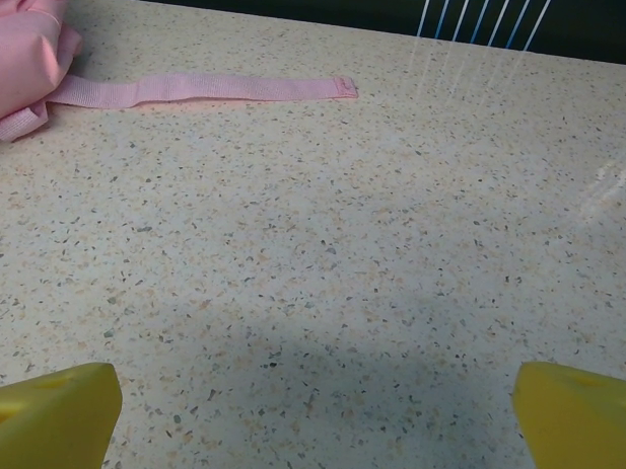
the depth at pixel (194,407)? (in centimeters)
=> It's 15.8 cm away.
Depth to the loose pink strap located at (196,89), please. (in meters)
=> The camera is 0.299 m from the loose pink strap located at (196,89).
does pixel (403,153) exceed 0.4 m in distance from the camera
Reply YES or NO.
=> NO
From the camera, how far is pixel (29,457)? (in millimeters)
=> The depth is 66 mm.
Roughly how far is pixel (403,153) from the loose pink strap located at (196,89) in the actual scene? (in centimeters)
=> Roughly 16.2 cm.
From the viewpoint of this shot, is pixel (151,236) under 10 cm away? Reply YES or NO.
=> NO
